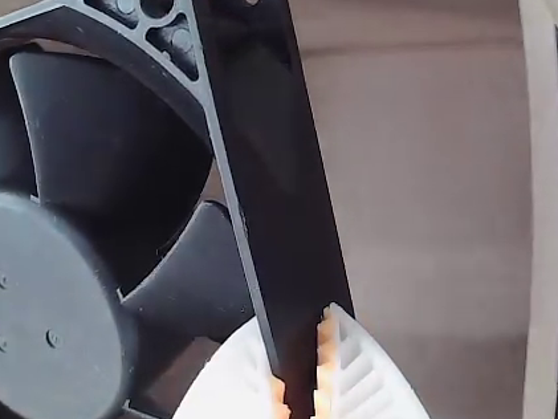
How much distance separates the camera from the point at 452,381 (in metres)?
0.23

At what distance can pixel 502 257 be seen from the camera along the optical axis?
0.22 m

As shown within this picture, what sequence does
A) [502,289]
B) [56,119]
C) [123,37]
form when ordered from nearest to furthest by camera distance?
[123,37] → [56,119] → [502,289]

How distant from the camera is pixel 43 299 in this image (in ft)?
0.48

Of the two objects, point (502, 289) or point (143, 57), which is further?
point (502, 289)

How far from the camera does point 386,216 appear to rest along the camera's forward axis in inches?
9.45

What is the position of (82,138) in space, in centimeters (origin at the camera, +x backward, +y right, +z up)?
(-14.1, -3.9, 1.4)

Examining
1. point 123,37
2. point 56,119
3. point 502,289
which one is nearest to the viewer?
point 123,37

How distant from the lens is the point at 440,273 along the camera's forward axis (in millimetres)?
232

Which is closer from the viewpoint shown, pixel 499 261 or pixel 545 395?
pixel 545 395

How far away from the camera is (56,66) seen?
0.448ft

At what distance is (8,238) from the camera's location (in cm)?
14.5

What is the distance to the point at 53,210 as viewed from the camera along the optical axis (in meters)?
0.14

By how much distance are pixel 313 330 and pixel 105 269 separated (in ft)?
0.14

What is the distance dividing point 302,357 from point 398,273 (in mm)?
111

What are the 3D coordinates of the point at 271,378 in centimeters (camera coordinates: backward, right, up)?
(-12.5, -0.1, -2.9)

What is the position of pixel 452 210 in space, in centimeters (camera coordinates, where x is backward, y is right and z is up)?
(-23.2, 5.6, 0.0)

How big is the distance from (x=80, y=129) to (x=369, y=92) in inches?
4.99

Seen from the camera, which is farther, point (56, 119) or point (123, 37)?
point (56, 119)

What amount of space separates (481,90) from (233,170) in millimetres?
135

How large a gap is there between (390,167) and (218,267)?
116 millimetres

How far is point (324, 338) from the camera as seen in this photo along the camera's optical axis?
13.5 centimetres
